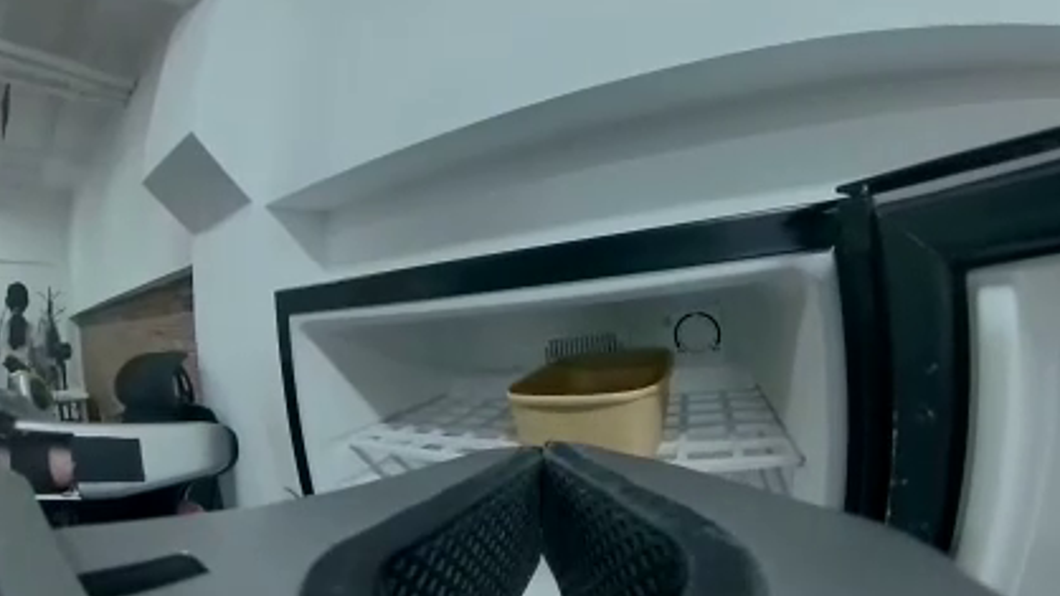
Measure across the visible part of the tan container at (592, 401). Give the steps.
Real size: about 10.8 cm
Edges: (508, 401), (668, 401)
Apparent size = 668 - 508 = 160 px
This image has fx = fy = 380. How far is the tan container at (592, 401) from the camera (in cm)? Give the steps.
Distance from the camera = focal length * real size / apparent size = 380 * 10.8 / 160 = 25.6 cm
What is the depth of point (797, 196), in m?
0.531
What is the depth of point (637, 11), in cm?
47.0
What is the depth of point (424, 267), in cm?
23.8
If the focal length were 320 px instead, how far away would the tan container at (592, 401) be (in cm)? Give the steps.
Distance from the camera = focal length * real size / apparent size = 320 * 10.8 / 160 = 21.6 cm
